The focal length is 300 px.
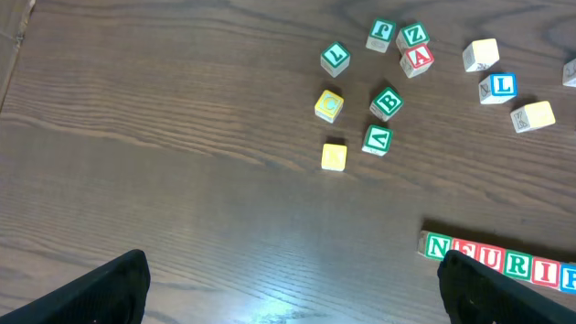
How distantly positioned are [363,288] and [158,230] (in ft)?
0.980

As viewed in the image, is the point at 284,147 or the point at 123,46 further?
the point at 123,46

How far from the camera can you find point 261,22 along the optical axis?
0.459 m

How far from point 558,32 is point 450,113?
0.613ft

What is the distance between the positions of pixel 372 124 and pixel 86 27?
0.494 metres

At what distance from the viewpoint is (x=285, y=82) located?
0.440 meters

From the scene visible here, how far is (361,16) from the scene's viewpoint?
1.447 feet

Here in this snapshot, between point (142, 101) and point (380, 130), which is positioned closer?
point (380, 130)

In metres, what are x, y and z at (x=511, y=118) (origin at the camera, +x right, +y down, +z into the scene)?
(0.303, -0.059, 0.395)

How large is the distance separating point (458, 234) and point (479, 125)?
150 mm

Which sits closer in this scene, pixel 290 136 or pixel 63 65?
pixel 290 136

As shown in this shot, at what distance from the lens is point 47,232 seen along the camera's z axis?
452 mm

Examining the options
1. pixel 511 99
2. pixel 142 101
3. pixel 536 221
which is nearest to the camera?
pixel 536 221

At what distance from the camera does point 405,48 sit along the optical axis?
1.333ft

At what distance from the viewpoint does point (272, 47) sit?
45.1 centimetres

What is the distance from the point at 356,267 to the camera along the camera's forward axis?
0.394 m

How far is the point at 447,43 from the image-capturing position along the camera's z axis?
42.0 centimetres

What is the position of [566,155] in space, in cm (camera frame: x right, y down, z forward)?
(36.5, -0.9, 38.2)

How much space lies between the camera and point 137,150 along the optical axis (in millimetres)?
453

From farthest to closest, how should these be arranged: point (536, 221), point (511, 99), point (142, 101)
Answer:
point (142, 101), point (511, 99), point (536, 221)

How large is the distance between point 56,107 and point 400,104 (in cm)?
53.2

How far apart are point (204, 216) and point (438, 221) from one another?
1.054ft

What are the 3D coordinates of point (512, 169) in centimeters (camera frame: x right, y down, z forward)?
(29.8, 1.0, 38.7)
